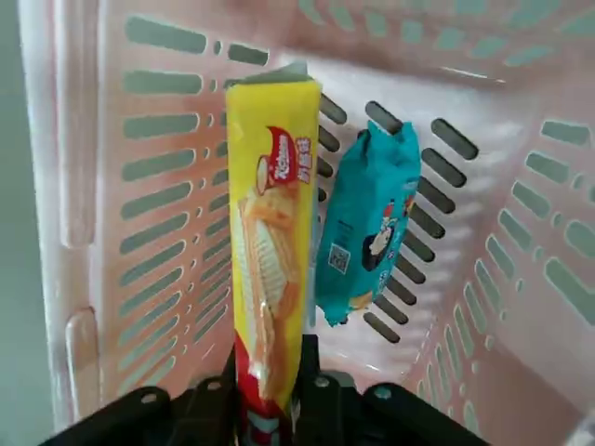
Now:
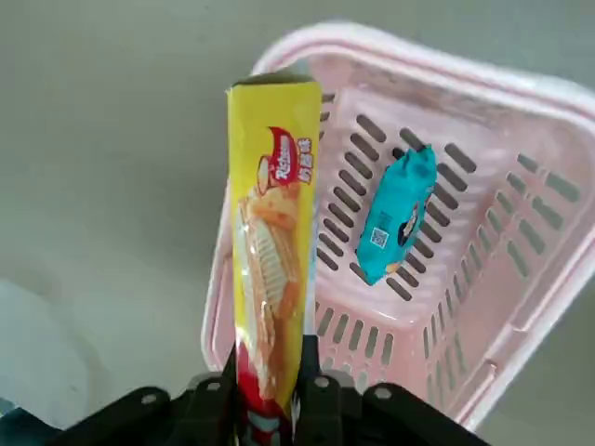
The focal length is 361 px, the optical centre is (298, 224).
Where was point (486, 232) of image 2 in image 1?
[502, 246]
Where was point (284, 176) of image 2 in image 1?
moved
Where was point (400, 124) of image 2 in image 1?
[365, 96]
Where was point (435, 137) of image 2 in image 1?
[416, 111]
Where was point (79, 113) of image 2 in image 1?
out of view
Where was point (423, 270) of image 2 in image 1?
[412, 301]
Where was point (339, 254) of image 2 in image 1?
hidden
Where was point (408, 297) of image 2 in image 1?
[395, 339]
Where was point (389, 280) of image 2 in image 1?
[367, 315]
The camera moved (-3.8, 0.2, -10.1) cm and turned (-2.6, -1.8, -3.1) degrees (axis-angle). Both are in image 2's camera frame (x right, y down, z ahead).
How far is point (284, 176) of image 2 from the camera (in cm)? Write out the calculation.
Match in image 1: it moved, so can't triangulate
Estimated depth ≈ 9.7 cm
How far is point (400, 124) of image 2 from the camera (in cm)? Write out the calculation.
Match in image 1: (365, 96)
Lens distortion: small
With the camera's turn undone = (365, 96) rotated by (2.6, 1.8, 3.1) degrees = (386, 81)
Disparity in y = 81 - 124 = -43 px
Pixels from centre = 81 - 224 = -143 px
Depth = (focal length * move down - pixels from centre * move ahead) / disparity = (361 * 0.2 - (-143) * (-10.1)) / (-43) = (72.2 - 1444.3) / (-43) = -1372.1 / (-43) = 31.9 cm
